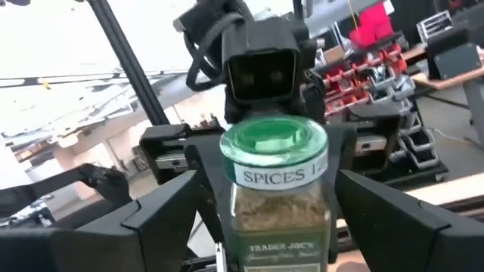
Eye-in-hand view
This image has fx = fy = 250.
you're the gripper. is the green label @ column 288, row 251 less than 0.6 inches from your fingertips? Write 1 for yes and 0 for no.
0
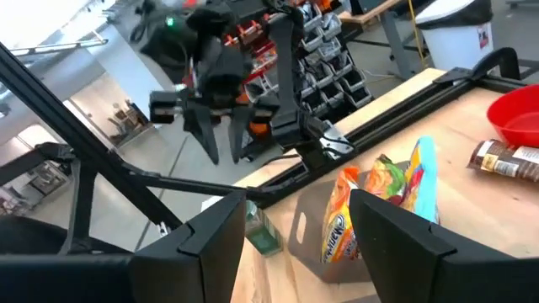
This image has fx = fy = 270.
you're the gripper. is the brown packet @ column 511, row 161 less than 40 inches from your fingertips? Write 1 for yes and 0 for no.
1
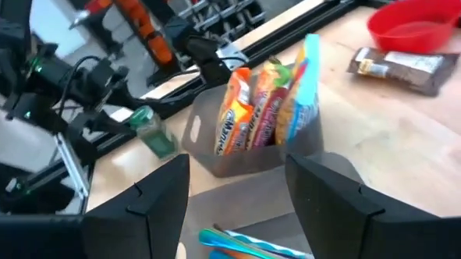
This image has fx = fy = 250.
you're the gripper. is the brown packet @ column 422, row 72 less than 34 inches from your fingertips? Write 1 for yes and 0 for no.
1
